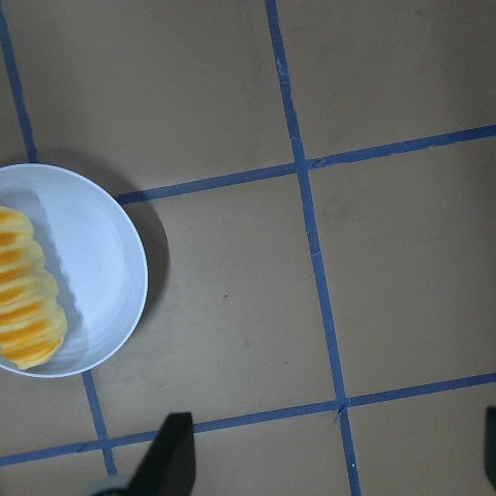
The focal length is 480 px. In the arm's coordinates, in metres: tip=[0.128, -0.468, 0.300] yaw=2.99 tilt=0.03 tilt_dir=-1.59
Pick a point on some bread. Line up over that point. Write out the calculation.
Bread: at (10, 284)
Going straight down, the gripper lands at: (315, 281)
Error right in the image ≈ -0.270 m
Error up in the image ≈ 0.010 m
Image right, in the arm's axes = (cos(yaw), sin(yaw)) = (cos(2.99), sin(2.99)) = (-0.989, 0.151)
Image up, in the arm's axes = (-sin(yaw), cos(yaw)) = (-0.151, -0.989)
Move = error right × image right + error up × image up = -0.270 × (-0.989, 0.151) + 0.010 × (-0.151, -0.989) = (0.266, -0.051) m
Goal = tip + move = (0.128, -0.468) + (0.266, -0.051) = (0.394, -0.519) m
Length of the move = √(0.266² + (-0.051)²) = 0.271 m
Already lined up (within 0.02 m)? 0.271 ≥ 0.02, so no
